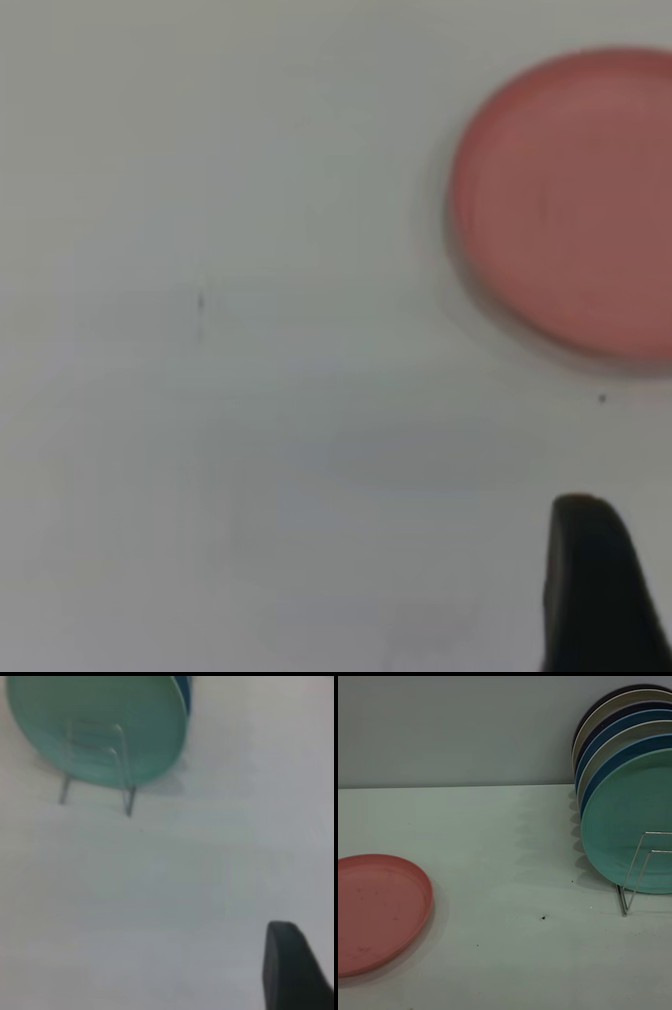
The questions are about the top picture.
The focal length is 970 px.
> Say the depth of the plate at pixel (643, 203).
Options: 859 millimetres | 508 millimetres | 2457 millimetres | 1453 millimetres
508 millimetres
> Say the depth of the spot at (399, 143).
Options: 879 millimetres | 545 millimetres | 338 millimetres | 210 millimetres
545 millimetres
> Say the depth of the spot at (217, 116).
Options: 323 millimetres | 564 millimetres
564 millimetres
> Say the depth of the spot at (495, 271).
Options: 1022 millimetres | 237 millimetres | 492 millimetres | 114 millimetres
492 millimetres
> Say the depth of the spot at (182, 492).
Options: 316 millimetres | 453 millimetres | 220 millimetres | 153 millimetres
453 millimetres
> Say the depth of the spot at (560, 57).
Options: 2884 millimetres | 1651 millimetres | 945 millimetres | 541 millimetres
541 millimetres
